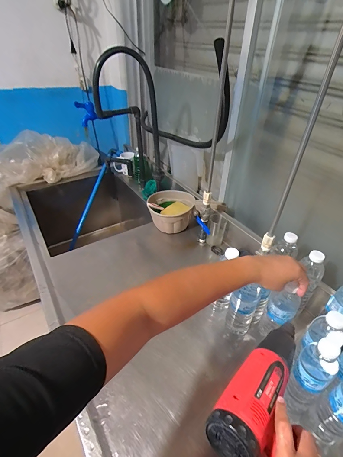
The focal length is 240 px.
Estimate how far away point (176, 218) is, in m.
0.88
